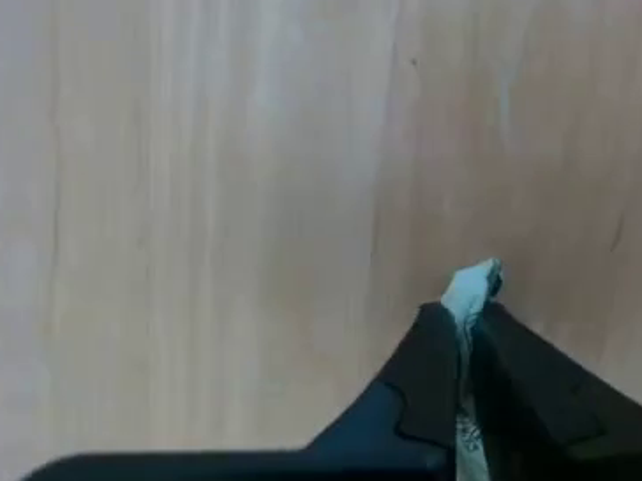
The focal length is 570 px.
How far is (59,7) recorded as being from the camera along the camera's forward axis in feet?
0.38

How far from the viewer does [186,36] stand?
0.11 meters

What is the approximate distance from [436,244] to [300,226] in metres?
0.03

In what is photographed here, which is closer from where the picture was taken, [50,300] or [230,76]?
[230,76]

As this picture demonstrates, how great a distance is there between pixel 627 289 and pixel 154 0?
0.10 metres

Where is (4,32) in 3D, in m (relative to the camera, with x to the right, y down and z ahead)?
(-0.062, -0.041, 0.120)

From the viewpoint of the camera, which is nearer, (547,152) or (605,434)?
(605,434)

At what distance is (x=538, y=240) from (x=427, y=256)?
21mm

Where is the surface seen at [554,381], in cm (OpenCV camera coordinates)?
(3.0, 1.8, 7.0)

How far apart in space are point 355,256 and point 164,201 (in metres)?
0.04

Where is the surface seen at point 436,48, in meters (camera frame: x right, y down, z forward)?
(0.021, -0.034, 0.099)

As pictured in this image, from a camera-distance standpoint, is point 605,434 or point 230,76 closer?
point 605,434

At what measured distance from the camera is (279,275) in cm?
11.8

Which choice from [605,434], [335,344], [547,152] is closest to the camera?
[605,434]

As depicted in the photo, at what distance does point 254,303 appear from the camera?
0.398ft

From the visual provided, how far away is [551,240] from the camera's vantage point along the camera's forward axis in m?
0.10

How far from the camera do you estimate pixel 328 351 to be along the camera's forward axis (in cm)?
12.0

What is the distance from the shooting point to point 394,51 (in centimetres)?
10.1

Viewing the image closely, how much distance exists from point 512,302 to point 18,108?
106 mm

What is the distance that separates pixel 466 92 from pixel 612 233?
0.04 m

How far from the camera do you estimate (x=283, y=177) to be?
0.370 ft

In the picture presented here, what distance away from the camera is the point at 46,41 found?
118 millimetres

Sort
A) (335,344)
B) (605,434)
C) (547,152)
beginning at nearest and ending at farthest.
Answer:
(605,434) < (547,152) < (335,344)
